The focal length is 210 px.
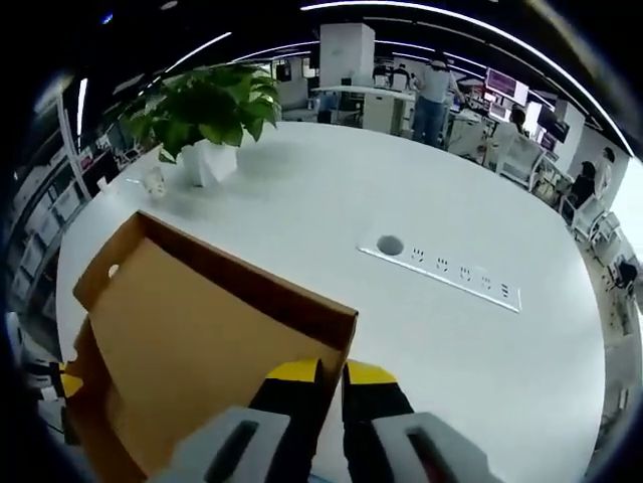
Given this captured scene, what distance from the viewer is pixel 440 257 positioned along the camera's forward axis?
303 mm

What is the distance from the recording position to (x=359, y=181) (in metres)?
0.44

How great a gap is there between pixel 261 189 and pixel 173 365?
388mm

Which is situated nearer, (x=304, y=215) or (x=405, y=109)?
(x=304, y=215)

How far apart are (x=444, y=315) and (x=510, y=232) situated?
317 mm

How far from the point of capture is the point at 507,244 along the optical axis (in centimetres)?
32.8

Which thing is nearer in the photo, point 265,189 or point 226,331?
point 226,331

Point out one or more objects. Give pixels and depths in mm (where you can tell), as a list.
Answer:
- potted plant [206,111]: 291 mm
- socket strip [441,270]: 287 mm
- paper cup [154,181]
- lid [201,332]: 128 mm

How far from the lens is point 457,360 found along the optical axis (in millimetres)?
200

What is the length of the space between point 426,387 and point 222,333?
8.16 inches

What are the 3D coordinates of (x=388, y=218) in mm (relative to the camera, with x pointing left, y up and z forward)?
(-101, 72, 358)

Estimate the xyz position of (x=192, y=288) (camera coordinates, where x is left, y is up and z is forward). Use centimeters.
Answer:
(11.6, -2.4, 14.9)

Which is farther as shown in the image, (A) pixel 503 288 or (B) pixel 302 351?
(A) pixel 503 288

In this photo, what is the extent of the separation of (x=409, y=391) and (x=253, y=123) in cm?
56.4

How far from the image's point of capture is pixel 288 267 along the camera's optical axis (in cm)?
28.8

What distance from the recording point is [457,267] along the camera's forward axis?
290 millimetres

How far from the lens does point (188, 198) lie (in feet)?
1.37

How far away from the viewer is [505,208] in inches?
16.35
